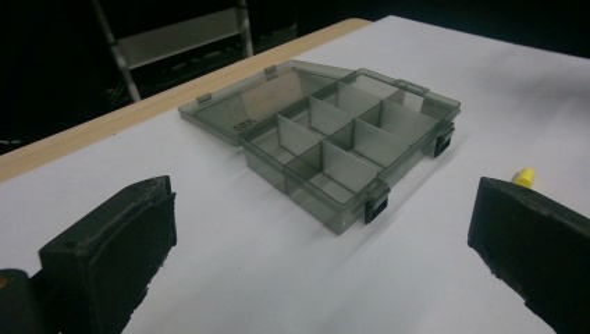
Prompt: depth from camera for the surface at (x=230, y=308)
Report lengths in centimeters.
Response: about 20.8cm

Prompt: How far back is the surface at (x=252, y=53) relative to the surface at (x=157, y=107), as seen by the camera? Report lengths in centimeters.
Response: about 154.6cm

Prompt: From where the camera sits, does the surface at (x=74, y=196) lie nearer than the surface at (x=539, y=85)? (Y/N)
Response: Y

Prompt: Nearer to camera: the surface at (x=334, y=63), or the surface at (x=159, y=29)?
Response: the surface at (x=334, y=63)

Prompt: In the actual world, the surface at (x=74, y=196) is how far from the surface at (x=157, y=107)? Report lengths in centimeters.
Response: about 18.8cm

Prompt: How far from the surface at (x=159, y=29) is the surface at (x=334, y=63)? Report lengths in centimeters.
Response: about 140.1cm

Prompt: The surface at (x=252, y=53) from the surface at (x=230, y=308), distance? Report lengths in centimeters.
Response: about 197.8cm

